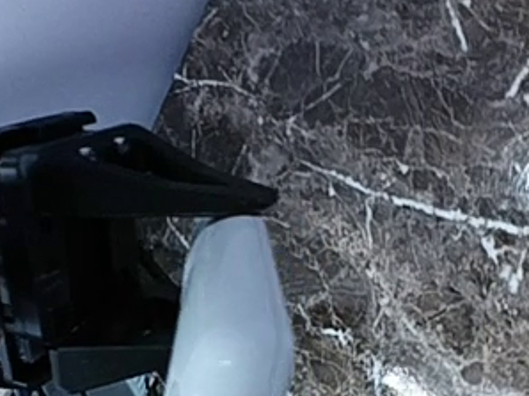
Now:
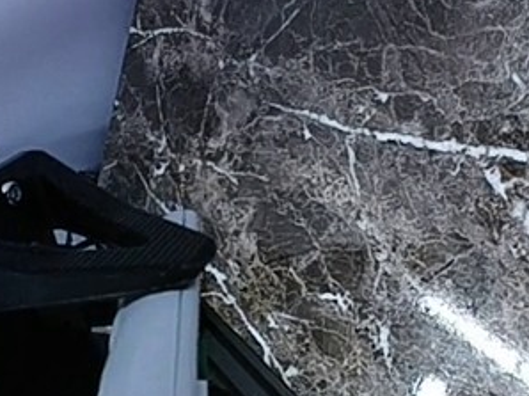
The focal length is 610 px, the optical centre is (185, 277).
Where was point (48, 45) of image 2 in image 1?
[98, 75]
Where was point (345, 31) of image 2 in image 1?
[379, 109]
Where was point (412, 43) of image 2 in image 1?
[435, 128]
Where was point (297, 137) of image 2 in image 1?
[322, 193]
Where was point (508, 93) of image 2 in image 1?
[509, 178]
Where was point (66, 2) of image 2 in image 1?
[121, 40]
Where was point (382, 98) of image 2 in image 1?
[403, 169]
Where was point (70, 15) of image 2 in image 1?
[122, 52]
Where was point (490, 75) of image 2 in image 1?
[497, 162]
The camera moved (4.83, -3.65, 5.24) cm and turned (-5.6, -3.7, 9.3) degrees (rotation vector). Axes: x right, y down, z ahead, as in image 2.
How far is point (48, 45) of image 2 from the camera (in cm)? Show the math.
Same point in image 1: (98, 75)
Lens distortion: too large to triangulate
Depth ≈ 63.4 cm
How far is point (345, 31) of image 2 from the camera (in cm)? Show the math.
Same point in image 1: (379, 109)
Lens distortion: too large to triangulate
Depth ≈ 37.5 cm
